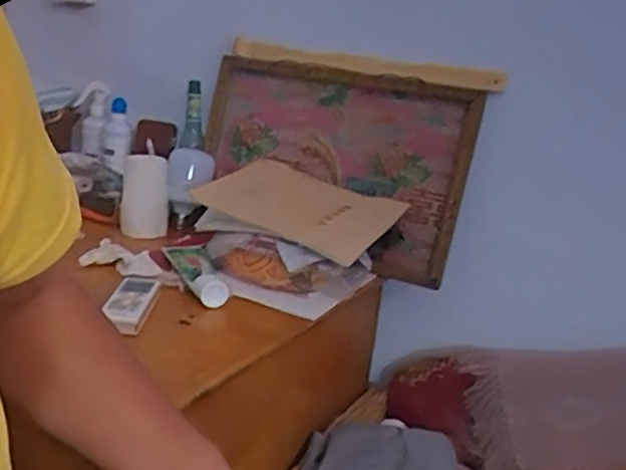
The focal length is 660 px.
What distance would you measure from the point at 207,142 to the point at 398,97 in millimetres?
325

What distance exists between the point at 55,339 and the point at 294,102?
27.36 inches

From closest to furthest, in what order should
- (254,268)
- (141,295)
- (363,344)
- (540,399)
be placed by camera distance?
(141,295)
(254,268)
(540,399)
(363,344)

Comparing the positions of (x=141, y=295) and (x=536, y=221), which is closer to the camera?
(x=141, y=295)

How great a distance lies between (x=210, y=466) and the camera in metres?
0.43

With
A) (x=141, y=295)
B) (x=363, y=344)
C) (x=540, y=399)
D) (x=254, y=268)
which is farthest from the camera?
(x=363, y=344)

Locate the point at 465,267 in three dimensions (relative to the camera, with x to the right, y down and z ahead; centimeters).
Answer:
(27.9, 5.9, 120.6)

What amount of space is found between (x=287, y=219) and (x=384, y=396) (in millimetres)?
309

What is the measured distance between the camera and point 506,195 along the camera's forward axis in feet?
3.30

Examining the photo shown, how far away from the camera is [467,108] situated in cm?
87.9

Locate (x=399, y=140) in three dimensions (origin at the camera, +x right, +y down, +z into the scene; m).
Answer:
(0.125, -0.136, 0.951)

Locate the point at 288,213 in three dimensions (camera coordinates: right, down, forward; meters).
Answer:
(-0.035, -0.030, 0.934)

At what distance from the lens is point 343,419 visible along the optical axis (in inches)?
36.59

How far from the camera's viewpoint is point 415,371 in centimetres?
97.6

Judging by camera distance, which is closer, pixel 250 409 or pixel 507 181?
pixel 250 409

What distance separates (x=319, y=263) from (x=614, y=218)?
341 mm

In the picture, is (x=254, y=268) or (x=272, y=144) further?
(x=272, y=144)

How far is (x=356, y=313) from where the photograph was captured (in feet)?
3.18

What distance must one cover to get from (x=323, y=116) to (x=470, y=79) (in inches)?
9.23

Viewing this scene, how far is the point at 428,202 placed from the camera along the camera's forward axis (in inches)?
36.27

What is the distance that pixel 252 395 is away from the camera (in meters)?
0.81

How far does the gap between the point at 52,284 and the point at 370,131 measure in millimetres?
627

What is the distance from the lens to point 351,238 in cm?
87.5
